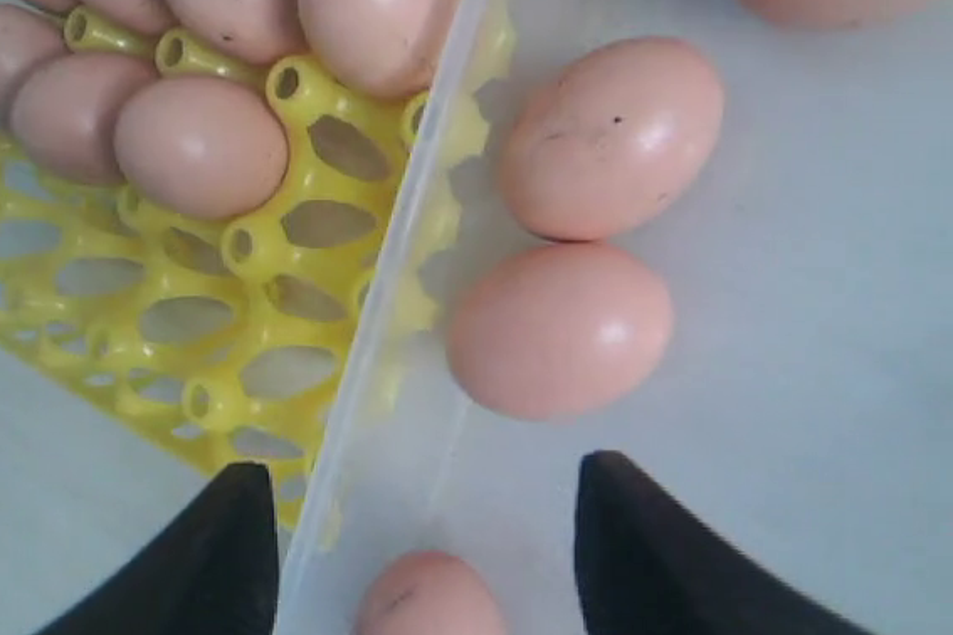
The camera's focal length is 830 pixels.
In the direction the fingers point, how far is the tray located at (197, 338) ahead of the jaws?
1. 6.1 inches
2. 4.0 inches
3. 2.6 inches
1. 6.1 inches
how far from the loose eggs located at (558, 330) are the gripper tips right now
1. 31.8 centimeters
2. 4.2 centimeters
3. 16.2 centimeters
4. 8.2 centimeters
4. 8.2 centimeters
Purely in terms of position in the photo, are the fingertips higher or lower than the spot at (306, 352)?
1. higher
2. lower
2. lower
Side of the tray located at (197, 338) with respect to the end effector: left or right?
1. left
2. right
1. left
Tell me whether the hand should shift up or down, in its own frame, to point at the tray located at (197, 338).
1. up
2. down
2. down
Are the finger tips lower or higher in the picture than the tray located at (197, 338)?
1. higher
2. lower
2. lower
